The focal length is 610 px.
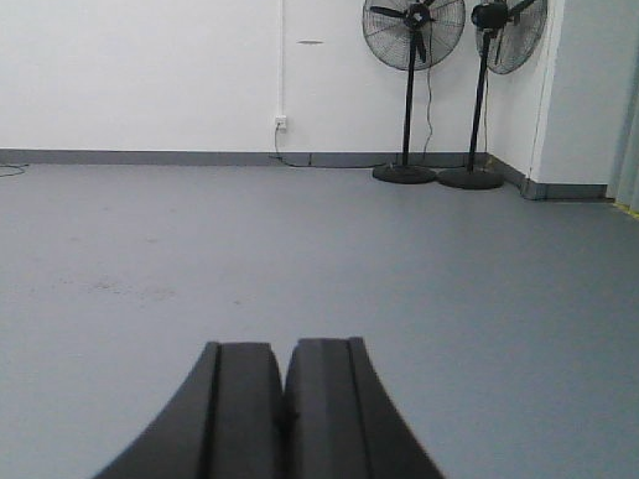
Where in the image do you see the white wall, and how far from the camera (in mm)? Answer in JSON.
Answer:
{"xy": [86, 56], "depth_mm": 3714}

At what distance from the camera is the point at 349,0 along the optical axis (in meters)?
3.719

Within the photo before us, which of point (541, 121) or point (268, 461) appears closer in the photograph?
point (268, 461)

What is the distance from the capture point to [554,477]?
1.458 meters

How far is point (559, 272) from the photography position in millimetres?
2542

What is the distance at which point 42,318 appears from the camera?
2.013 meters

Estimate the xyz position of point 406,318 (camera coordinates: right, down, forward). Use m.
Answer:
(0.299, 0.273, 2.135)

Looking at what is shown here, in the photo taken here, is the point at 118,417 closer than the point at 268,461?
No

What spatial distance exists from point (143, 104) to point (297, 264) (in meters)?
1.937

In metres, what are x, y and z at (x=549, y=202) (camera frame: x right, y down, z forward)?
(1.246, -0.204, 3.430)

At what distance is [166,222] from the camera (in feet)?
9.662

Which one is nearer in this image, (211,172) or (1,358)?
(1,358)

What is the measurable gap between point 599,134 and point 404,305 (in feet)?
5.910

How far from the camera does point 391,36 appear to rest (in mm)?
3745

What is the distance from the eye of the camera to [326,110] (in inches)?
155.01

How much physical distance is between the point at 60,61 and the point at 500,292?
296.6 centimetres

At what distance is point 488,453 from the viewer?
1520mm

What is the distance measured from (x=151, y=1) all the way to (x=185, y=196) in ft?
4.144
